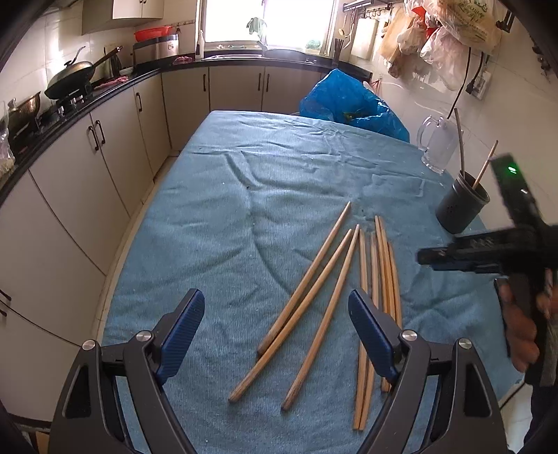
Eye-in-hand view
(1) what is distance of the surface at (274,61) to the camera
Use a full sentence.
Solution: The distance between the camera and the surface at (274,61) comes out to 1032 mm.
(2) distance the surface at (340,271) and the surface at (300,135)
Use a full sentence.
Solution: Measured in 3D, the distance from the surface at (340,271) to the surface at (300,135) is 330 mm.
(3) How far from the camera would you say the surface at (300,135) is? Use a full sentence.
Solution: The depth of the surface at (300,135) is 436 mm.
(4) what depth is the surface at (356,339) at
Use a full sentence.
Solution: The distance between the camera and the surface at (356,339) comes out to 184 mm.
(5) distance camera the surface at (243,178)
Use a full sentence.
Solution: Looking through the camera, the surface at (243,178) is about 313 mm away.
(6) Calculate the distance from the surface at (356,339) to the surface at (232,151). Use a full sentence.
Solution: The Euclidean distance from the surface at (356,339) to the surface at (232,151) measures 345 mm.
